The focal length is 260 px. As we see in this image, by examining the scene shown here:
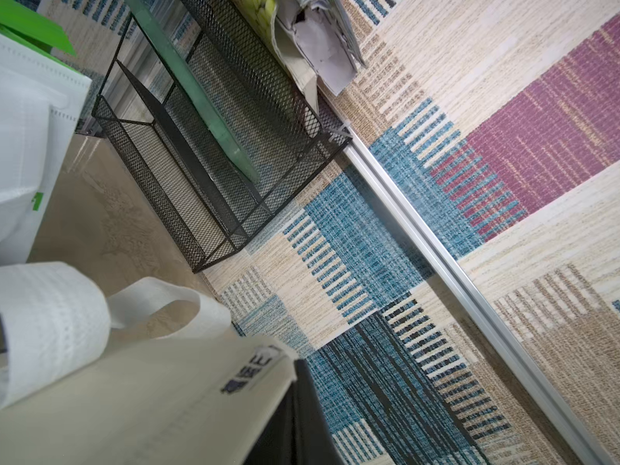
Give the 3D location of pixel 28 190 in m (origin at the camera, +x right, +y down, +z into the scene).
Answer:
(-0.179, -0.025, 0.154)

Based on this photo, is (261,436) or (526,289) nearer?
(261,436)

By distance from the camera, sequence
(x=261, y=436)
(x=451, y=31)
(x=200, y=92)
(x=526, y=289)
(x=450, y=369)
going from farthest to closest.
(x=450, y=369) → (x=526, y=289) → (x=451, y=31) → (x=200, y=92) → (x=261, y=436)

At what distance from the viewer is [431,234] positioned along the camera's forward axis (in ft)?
1.275

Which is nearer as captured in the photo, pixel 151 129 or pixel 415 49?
pixel 415 49

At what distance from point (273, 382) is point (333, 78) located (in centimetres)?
36.5

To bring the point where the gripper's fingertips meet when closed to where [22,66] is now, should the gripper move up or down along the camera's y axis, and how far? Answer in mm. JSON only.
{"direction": "up", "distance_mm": 135}

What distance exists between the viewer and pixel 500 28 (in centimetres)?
35.5

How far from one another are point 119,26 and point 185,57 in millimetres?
121

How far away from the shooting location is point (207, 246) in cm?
53.2

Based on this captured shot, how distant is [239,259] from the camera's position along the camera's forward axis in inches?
20.97

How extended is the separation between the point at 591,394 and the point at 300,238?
46.8 centimetres

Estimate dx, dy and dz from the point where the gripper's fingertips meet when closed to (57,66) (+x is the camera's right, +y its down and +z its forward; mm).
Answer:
(-145, -143, 50)

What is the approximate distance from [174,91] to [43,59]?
0.429 metres

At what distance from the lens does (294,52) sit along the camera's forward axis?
0.260 m

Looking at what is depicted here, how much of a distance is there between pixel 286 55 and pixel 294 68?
0.043 ft

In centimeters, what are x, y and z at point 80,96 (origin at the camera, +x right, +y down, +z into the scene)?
(-15.0, -8.3, 16.0)

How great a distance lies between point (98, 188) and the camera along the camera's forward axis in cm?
46.1

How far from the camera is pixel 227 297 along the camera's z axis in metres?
0.548

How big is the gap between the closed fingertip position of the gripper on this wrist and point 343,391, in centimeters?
47.9

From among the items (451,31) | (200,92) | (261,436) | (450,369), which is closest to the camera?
(261,436)

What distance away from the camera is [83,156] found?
0.475m

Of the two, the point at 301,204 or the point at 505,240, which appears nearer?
the point at 505,240

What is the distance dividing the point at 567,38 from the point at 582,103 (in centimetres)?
7.6

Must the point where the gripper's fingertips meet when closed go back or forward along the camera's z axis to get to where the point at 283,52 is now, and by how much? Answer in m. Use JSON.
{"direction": "forward", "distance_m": 0.163}

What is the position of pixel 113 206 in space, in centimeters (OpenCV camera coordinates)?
(-36.8, -4.6, 46.4)

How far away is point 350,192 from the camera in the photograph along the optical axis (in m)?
0.452
